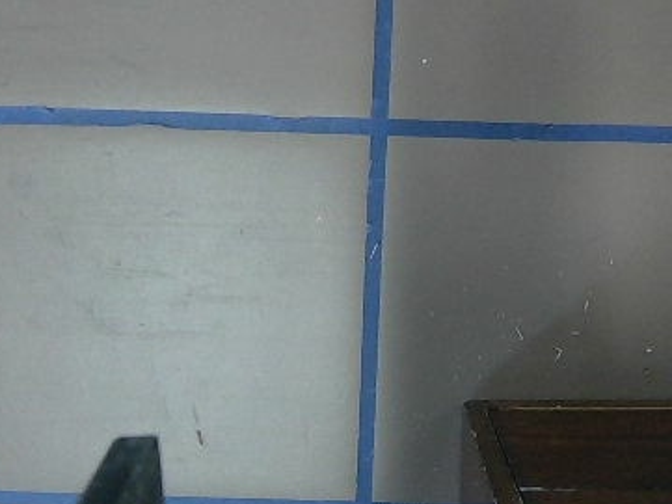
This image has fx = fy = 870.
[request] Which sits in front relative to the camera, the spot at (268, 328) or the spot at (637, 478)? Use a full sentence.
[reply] The spot at (268, 328) and the spot at (637, 478) differ in depth, and the closer of them is the spot at (637, 478).
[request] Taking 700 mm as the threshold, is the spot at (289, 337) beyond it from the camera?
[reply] no
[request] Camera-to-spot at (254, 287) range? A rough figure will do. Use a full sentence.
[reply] The camera is separated from the spot at (254, 287) by 513 mm.
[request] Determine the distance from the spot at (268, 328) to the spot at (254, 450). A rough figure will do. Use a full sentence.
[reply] The spot at (268, 328) and the spot at (254, 450) are 78 mm apart.
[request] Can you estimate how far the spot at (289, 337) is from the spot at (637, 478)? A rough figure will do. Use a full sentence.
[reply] Measured point to point, the spot at (637, 478) and the spot at (289, 337) are 208 mm apart.
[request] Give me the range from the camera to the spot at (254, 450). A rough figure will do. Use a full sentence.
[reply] Looking through the camera, the spot at (254, 450) is about 533 mm away.
